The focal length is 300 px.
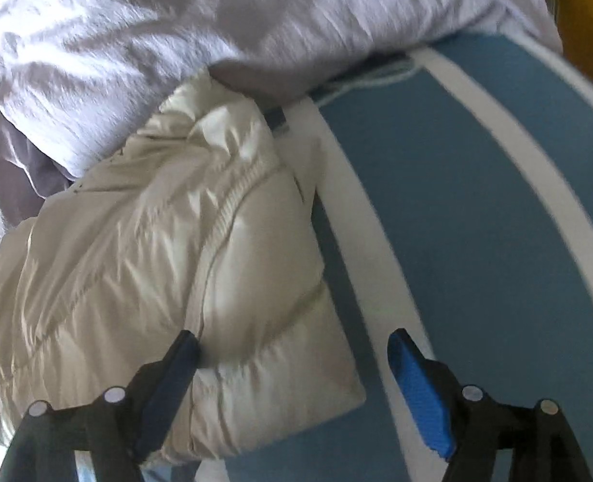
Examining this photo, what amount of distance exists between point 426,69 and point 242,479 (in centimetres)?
33.6

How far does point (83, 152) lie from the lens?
223 millimetres

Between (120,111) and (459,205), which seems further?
(120,111)

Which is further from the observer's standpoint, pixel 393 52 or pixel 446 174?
pixel 393 52

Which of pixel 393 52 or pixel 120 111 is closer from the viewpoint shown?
pixel 120 111

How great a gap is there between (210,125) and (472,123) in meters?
0.181

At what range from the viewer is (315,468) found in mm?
123

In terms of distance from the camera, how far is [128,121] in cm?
20.9

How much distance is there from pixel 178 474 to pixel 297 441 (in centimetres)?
9.4

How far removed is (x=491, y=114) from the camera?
17.1 centimetres

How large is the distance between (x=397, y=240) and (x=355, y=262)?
0.027 meters

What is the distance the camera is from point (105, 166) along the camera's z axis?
19.8 cm

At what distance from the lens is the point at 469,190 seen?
0.513 ft

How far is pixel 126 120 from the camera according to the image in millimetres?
207

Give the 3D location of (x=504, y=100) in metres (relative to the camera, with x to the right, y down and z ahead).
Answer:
(0.162, -0.113, 0.171)

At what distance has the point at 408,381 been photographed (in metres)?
0.092

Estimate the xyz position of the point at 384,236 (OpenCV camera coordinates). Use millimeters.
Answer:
(50, -3, 166)

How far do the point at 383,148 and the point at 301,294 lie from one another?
0.124m

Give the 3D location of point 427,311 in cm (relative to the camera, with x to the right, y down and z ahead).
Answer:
(6.8, 3.5, 13.9)

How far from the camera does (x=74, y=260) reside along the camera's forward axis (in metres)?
0.158

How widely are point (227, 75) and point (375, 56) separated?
132 mm

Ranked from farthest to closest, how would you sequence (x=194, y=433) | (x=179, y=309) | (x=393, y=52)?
(x=393, y=52)
(x=179, y=309)
(x=194, y=433)

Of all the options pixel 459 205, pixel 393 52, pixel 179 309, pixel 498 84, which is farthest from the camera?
pixel 393 52
